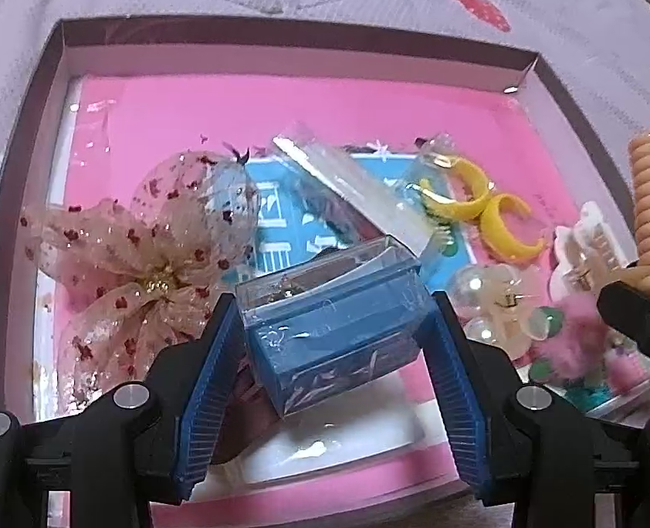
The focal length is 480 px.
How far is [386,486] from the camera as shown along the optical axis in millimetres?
163

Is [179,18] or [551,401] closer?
[551,401]

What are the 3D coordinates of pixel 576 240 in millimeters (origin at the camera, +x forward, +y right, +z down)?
(212, 124, -8)

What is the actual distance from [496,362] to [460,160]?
0.530ft

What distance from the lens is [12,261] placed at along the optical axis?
14.8 centimetres

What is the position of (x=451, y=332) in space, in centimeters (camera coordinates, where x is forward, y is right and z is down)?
(10.2, 2.7, 1.5)

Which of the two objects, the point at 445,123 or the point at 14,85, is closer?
the point at 14,85

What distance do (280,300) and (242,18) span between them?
0.178 meters

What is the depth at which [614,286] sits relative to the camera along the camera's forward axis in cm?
15.2

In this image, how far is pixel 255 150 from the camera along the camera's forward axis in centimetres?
22.3

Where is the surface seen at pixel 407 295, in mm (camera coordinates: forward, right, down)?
(110, 19, 7)

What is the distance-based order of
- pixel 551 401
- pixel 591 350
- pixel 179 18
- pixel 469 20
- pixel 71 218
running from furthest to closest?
pixel 469 20, pixel 179 18, pixel 591 350, pixel 71 218, pixel 551 401

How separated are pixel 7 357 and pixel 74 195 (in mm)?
83

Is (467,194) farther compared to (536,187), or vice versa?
(536,187)

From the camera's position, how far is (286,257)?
0.653 feet

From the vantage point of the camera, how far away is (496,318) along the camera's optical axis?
18.4 cm

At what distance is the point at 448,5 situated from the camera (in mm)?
336

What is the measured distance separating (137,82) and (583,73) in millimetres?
348

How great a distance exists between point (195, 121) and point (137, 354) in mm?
127

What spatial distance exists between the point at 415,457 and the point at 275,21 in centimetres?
21.8

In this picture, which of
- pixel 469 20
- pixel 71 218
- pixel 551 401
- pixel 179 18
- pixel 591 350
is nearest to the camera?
pixel 551 401

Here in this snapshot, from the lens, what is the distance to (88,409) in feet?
0.241

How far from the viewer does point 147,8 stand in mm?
248
